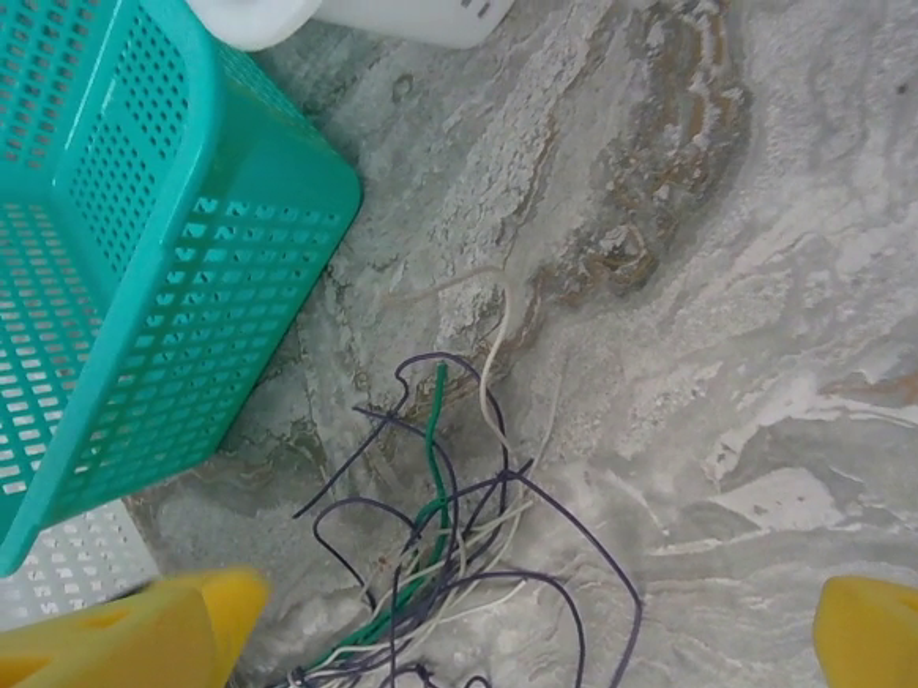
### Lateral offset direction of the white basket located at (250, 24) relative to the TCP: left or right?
Hmm, left.

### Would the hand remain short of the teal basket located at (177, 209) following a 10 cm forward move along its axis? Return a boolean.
True

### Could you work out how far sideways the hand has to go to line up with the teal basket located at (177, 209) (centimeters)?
10 cm left, more or less.

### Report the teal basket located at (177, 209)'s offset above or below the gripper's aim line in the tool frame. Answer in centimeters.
You'd move 4 cm up.

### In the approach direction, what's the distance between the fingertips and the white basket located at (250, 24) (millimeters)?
I'd say 128 mm.

